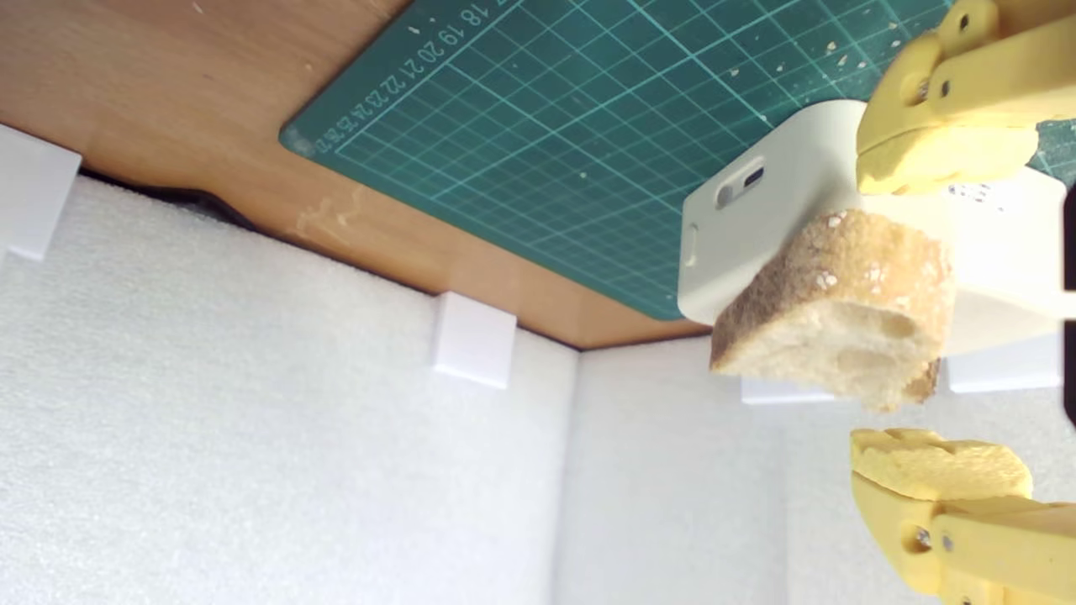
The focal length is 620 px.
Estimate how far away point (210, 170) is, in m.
0.374
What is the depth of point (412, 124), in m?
0.300
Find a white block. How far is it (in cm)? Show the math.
Pixel: (476, 326)
Endpoints: (464, 377), (482, 303)
Size in the image = √((482 − 464)² + (377 − 303)²) = 76 px
True size ≈ 6.7 cm
Distance from the camera = focal length × true size / size in the image = 620 × 6.7 / 76 = 54.7 cm
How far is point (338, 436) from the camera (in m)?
0.453
